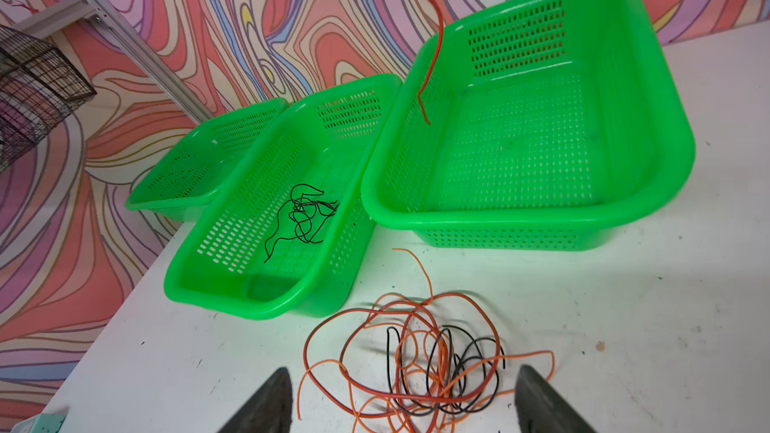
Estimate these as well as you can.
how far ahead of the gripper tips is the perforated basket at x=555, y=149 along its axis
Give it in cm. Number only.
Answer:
28.5
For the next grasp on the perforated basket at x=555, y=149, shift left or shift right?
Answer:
right
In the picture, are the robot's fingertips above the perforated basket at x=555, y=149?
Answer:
no
